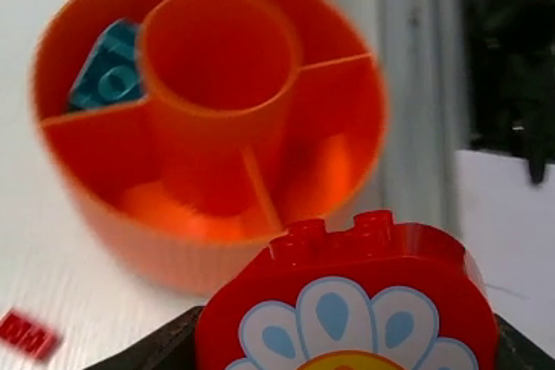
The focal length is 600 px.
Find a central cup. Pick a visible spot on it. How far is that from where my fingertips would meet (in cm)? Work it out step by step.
Where the fingertips would meet: at (345, 323), depth ≈ 14.9 cm
Central cup: at (220, 58), depth ≈ 27.5 cm
Forward = object depth − fingertip depth = 27.5 − 14.9 = 12.6 cm
Right of the fingertips ≈ -6.2 cm
Down from the fingertips ≈ -10.8 cm
Straight-line distance = √(forward² + right² + down²) = √(12.6² + (-6.2)² + (-10.8)²) = 17.7 cm
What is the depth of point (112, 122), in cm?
24.8
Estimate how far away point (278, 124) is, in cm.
25.1
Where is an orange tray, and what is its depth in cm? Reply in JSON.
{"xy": [253, 131], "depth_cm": 24.3}
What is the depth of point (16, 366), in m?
0.284
